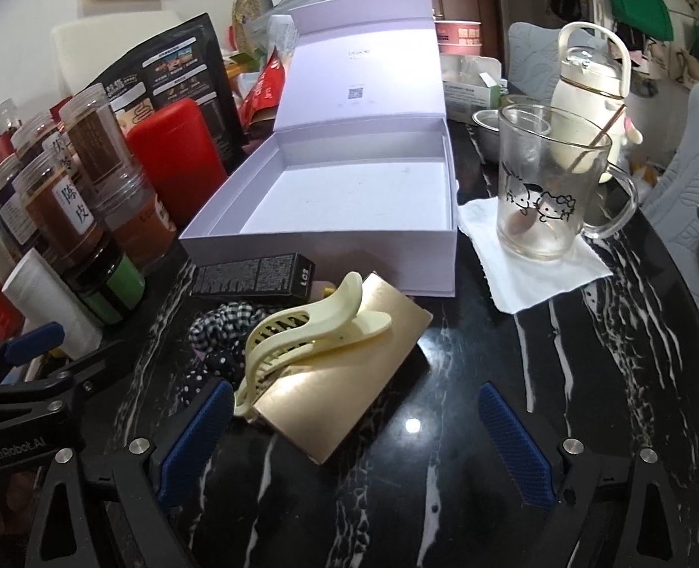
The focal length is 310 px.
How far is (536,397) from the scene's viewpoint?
0.151 m

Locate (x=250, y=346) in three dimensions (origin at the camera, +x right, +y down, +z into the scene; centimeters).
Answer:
(-5.0, 3.2, 15.0)

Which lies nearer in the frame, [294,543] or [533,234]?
[294,543]

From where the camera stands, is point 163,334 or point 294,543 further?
point 163,334

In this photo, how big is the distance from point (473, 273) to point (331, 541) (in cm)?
20.5

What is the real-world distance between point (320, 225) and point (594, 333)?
0.254m

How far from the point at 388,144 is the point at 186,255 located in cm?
27.5

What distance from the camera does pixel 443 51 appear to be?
1.286 feet

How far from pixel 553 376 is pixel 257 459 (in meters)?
0.190

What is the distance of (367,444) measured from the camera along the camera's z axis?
157mm

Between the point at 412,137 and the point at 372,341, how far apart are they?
28.3 cm

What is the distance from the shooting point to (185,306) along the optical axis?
10.32 inches

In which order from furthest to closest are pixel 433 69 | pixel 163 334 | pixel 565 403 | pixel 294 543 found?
pixel 433 69, pixel 163 334, pixel 565 403, pixel 294 543

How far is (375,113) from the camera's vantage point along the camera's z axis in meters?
0.330

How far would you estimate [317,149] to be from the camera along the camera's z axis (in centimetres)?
37.5

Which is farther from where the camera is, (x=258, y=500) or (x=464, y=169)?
(x=464, y=169)

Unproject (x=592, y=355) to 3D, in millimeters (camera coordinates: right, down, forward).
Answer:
(162, 47, 155)

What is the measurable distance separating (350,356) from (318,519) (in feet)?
0.310

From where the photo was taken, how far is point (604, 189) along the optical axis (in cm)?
26.7

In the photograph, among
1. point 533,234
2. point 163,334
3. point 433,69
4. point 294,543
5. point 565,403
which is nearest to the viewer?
point 294,543

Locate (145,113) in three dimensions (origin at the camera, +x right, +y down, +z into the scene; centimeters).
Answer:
(-29.6, -24.7, 32.3)

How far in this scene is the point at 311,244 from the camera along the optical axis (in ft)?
0.671

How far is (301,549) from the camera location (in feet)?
0.390
